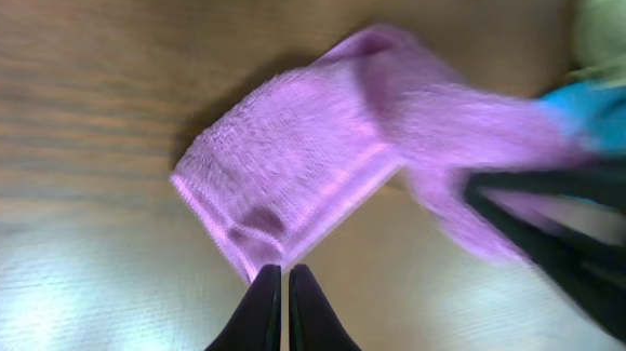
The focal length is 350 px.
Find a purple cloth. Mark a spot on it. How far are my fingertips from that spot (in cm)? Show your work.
Where the fingertips would meet: at (279, 281), depth ≈ 9.5 cm
Purple cloth: at (372, 112), depth ≈ 24.0 cm
Forward = object depth - fingertip depth = 24.0 - 9.5 = 14.5 cm
Right of the fingertips ≈ 6.2 cm
Down from the fingertips ≈ -6.4 cm
Total distance = √(forward² + right² + down²) = √(14.5² + 6.2² + (-6.4)²) = 17.0 cm
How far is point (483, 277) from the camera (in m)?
0.33
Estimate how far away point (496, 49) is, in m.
0.31
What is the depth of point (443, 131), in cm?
17.4
